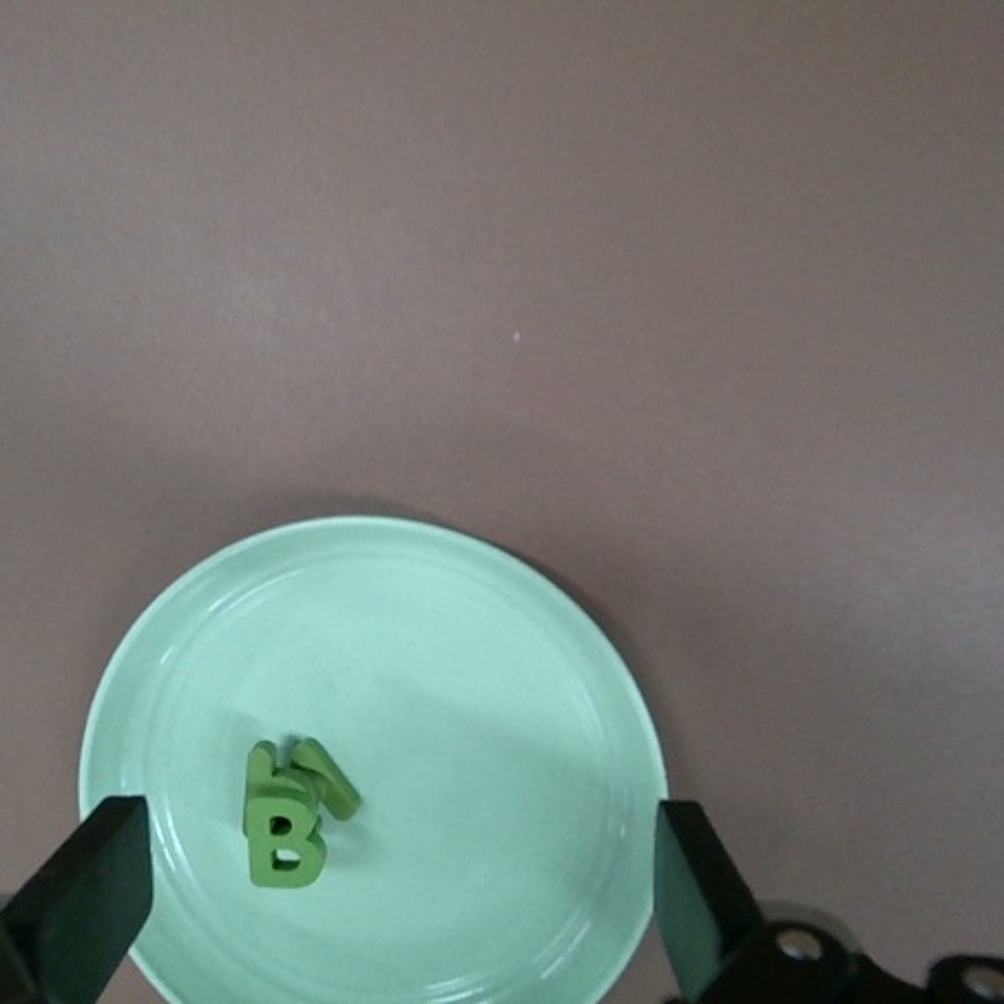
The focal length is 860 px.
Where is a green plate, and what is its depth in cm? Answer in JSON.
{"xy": [476, 910], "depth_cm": 30.7}
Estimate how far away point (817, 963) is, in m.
0.10
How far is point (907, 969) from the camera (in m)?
0.30
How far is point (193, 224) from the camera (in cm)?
29.9
